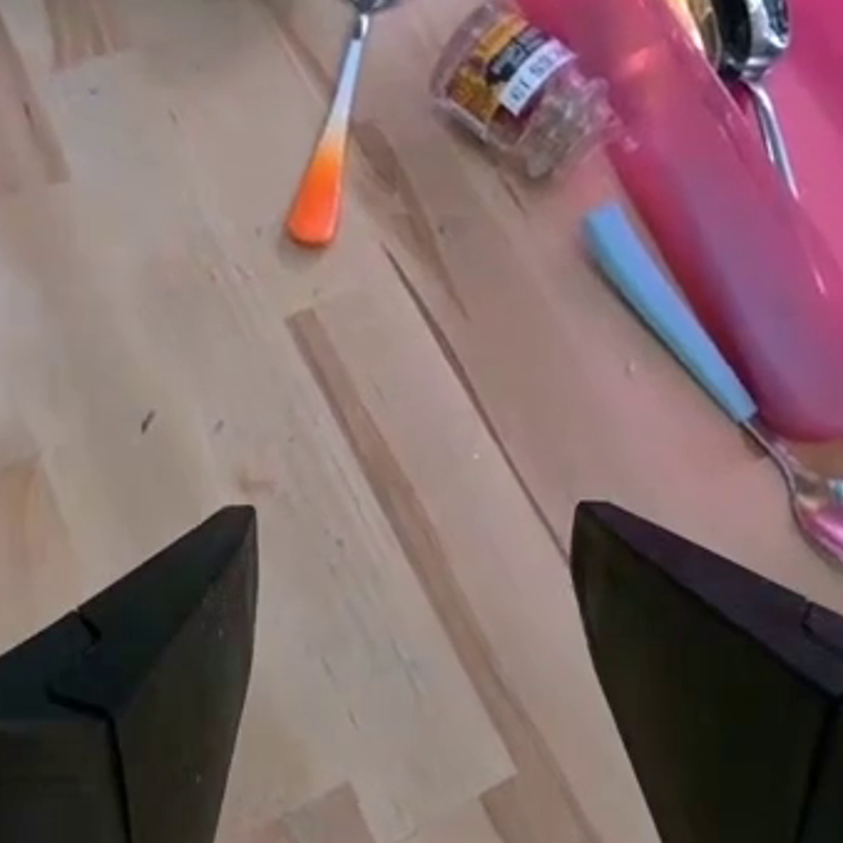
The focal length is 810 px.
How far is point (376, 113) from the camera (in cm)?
30.7
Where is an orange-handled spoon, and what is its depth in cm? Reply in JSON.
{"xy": [324, 177], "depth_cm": 28.9}
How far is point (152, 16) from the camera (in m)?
0.313
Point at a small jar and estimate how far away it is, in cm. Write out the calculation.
Pixel: (513, 88)
Edge pixels: (450, 38), (593, 146)
Size in the image = sqrt((593 - 450)**2 + (146 - 38)**2) = 179 px
True size ~ 6.2 cm
Depth = focal length * true size / size in the image = 810 * 6.2 / 179 = 28.1 cm
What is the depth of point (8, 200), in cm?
27.6
